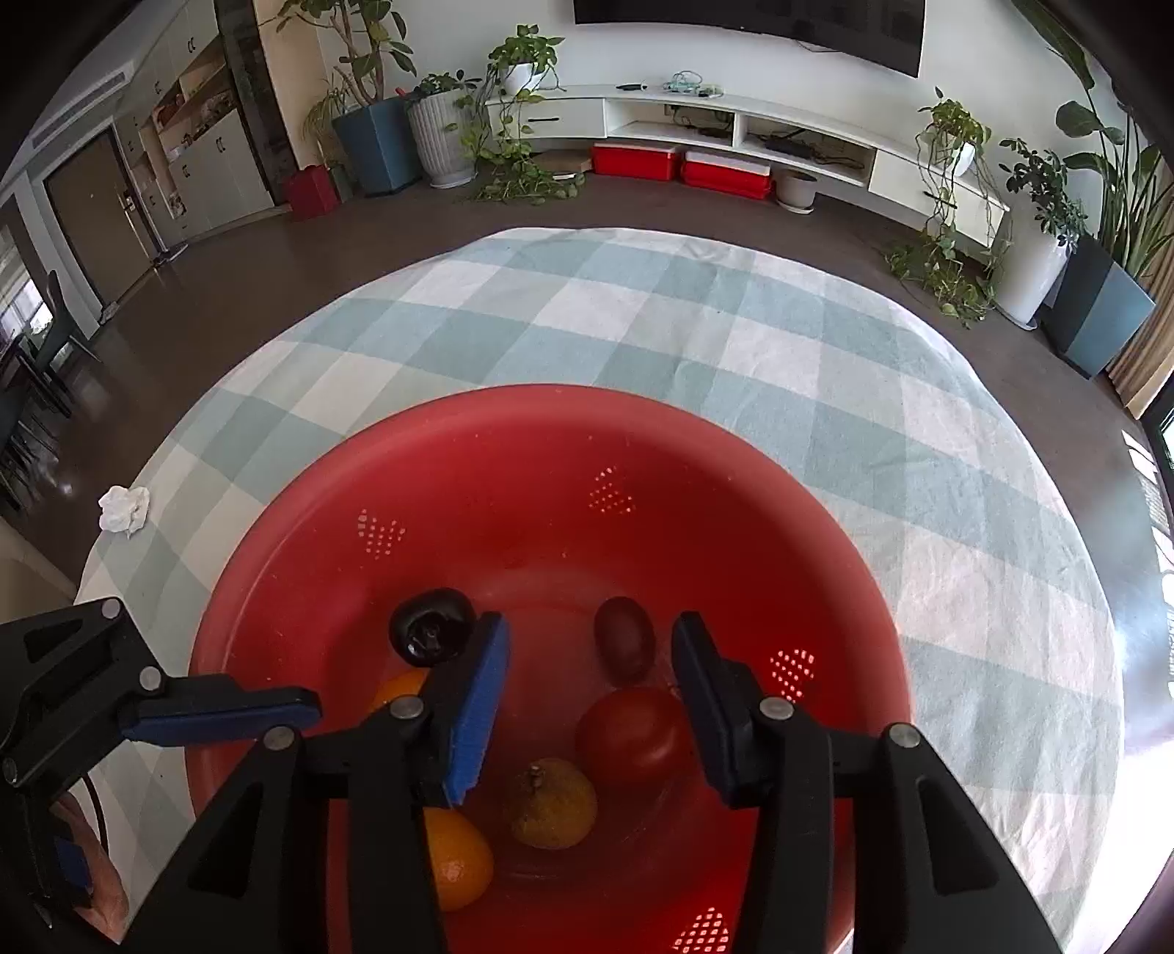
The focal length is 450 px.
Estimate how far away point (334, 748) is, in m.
0.062
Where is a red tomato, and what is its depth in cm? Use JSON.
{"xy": [633, 737], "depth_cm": 10.9}
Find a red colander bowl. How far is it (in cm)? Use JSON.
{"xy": [544, 501], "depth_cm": 15.0}
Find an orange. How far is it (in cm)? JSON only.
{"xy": [458, 849], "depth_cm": 9.2}
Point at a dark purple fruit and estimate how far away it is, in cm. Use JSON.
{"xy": [625, 641], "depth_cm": 13.5}
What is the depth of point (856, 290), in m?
0.255
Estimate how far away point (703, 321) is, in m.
0.235
